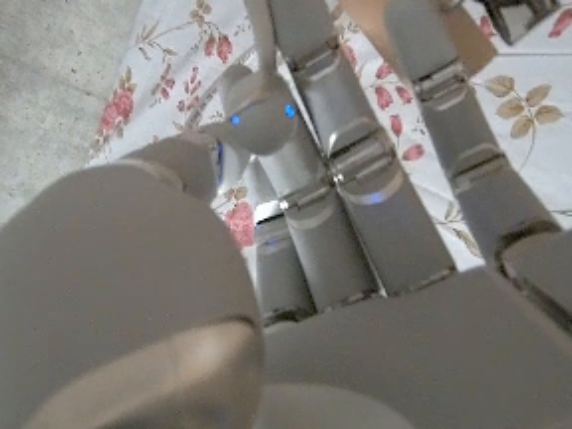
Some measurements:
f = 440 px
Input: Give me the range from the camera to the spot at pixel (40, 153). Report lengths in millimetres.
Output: 868 mm from the camera.
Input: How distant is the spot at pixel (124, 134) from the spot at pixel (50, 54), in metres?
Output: I get 0.214 m.
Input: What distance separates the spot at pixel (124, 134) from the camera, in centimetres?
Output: Depth: 74.6 cm.
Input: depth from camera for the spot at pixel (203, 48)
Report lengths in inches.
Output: It's roughly 26.1 in from the lens.
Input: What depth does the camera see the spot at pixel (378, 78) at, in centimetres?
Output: I'd estimate 50.2 cm.
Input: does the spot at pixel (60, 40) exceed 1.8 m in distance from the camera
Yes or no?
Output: No.
